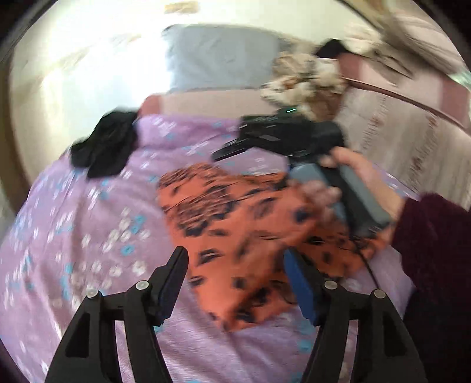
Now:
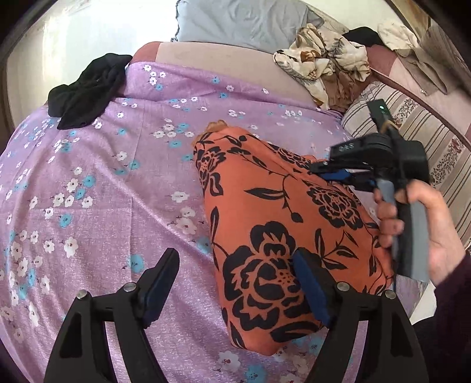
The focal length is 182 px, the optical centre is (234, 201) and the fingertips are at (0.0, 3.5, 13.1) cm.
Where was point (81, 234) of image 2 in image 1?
[147, 257]
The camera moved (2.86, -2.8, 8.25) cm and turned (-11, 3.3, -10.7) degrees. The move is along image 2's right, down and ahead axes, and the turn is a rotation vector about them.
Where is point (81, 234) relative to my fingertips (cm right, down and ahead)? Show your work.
Same point in image 1: (147, 257)
Lens distortion: too large to triangulate
Depth ≈ 15.6 cm
Right of the camera ≈ -18.1 cm
Down from the camera ≈ 4.0 cm
Offset = (right, down, depth) − fingertips = (-18.1, 4.0, 15.6) − (0.0, 3.5, 13.1) = (-18.1, 0.5, 2.5) cm
Between the fingers? no
